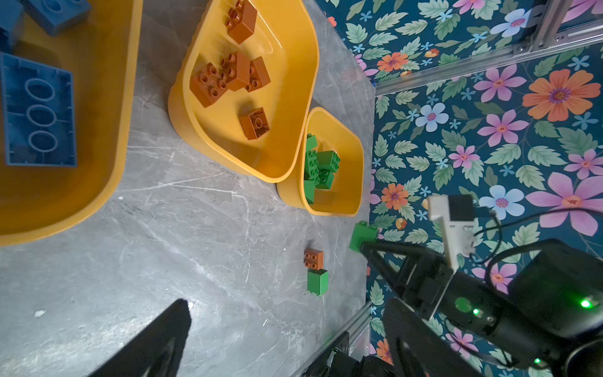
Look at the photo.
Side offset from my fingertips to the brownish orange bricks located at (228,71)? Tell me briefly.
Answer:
My estimate is 7.0 cm left.
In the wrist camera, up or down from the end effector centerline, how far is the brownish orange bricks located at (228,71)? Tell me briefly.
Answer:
9.4 cm up relative to the gripper axis.
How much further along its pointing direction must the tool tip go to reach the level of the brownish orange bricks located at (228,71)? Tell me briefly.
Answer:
Roughly 22.4 cm ahead of the tips.
